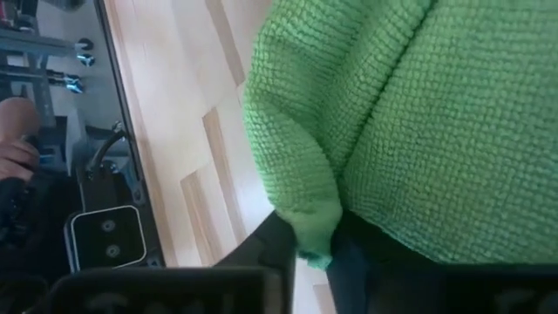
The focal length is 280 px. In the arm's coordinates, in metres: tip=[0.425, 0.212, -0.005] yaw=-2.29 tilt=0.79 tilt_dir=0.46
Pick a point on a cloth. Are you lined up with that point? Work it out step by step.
Cloth: at (316, 253)
Going straight down, the gripper lands at: (316, 202)
Gap right in the image ≈ 0.016 m
Gap up in the image ≈ -0.010 m
Image right, in the arm's axes = (cos(yaw), sin(yaw)) = (cos(-2.29), sin(-2.29)) = (-0.659, -0.752)
Image up, in the arm's axes = (-sin(yaw), cos(yaw)) = (0.752, -0.659)
Move = gap right · image right + gap up · image up = 0.016 · (-0.659, -0.752) + (-0.010) · (0.752, -0.659) = (-0.018, -0.005) m
New position = tip + move = (0.425, 0.212) + (-0.018, -0.005) = (0.407, 0.207) m
Length of the move = √((-0.018)² + (-0.005)²) = 0.019 m
Lined up (within 0.02 m)? 0.019 < 0.02, so yes
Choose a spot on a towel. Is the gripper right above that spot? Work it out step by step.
Towel: at (304, 205)
Going straight down, the gripper lands at: (316, 202)
Gap right in the image ≈ 0.012 m, ignoring height (the point only appears left of the landing spot because of the viewpoint)
Gap up in the image ≈ 0.005 m
Image right, in the arm's axes = (cos(yaw), sin(yaw)) = (cos(-2.29), sin(-2.29)) = (-0.659, -0.752)
Image up, in the arm's axes = (-sin(yaw), cos(yaw)) = (0.752, -0.659)
Move = gap right · image right + gap up · image up = 0.012 · (-0.659, -0.752) + 0.005 · (0.752, -0.659) = (-0.004, -0.012) m
New position = tip + move = (0.425, 0.212) + (-0.004, -0.012) = (0.421, 0.200) m
Length of the move = √((-0.004)² + (-0.012)²) = 0.013 m
Lined up (within 0.02 m)? 0.013 < 0.02, so yes
